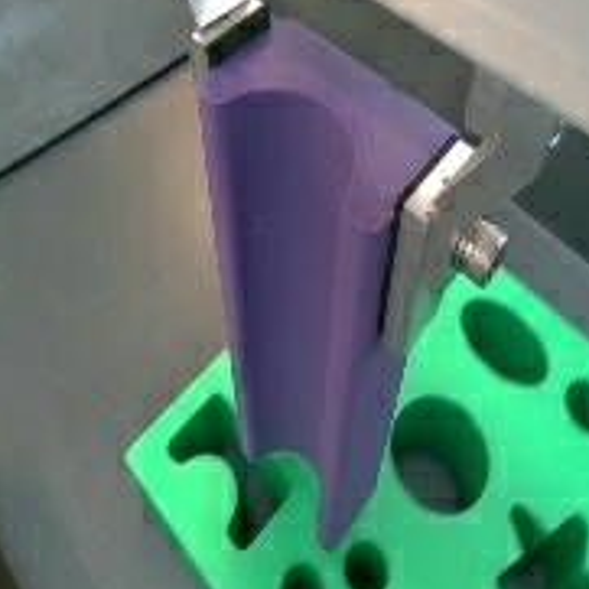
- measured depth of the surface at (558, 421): 27.5 cm
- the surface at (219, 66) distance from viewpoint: 13.2 cm
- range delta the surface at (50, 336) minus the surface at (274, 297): 18.9 cm
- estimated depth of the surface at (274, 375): 19.2 cm
